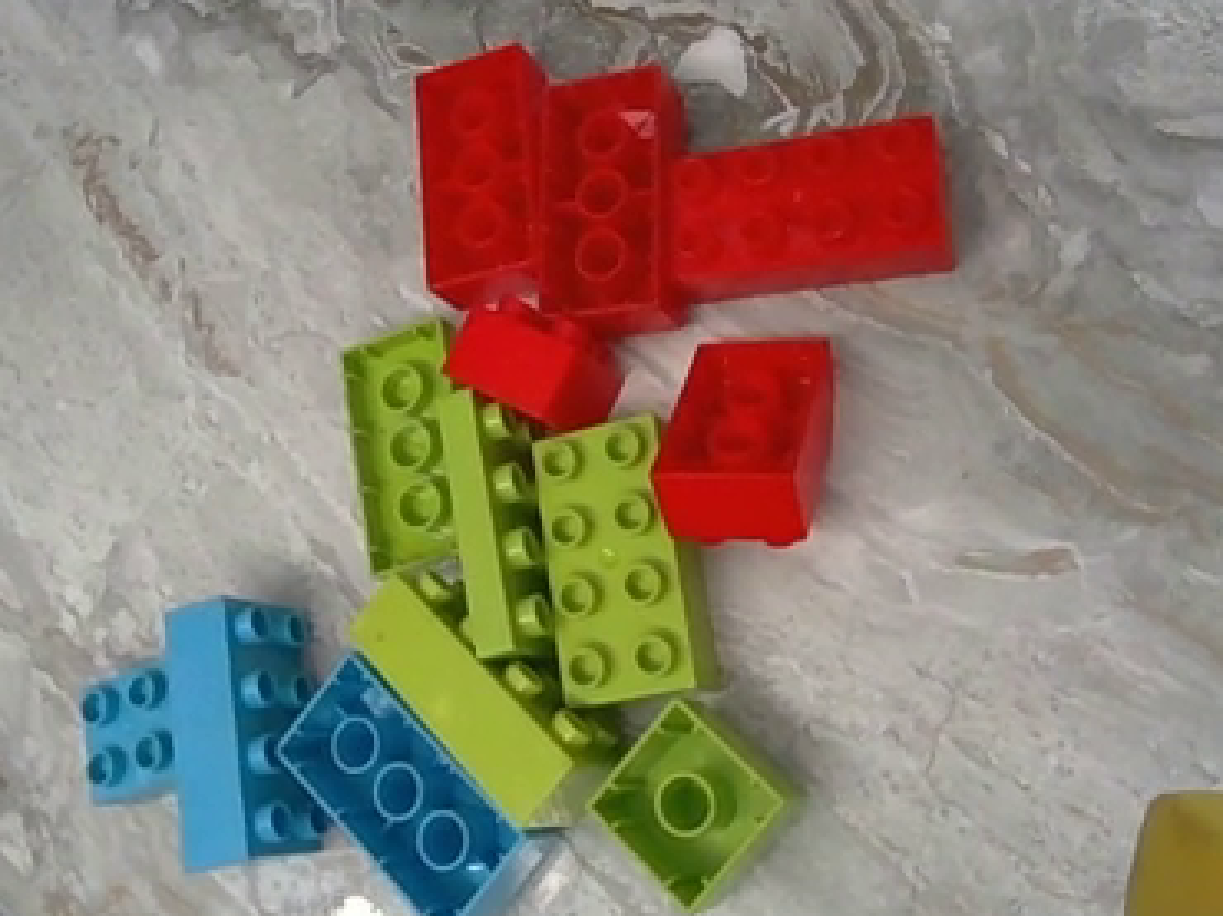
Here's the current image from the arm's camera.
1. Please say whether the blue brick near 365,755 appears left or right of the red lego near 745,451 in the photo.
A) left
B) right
A) left
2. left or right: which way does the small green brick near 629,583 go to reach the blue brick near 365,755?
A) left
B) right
A) left
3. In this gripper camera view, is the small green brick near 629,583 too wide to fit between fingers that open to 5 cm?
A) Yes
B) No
B) No
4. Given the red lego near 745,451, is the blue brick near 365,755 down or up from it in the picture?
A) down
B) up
A) down
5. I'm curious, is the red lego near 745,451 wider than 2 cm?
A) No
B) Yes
B) Yes
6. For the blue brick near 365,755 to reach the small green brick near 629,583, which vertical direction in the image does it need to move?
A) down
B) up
B) up
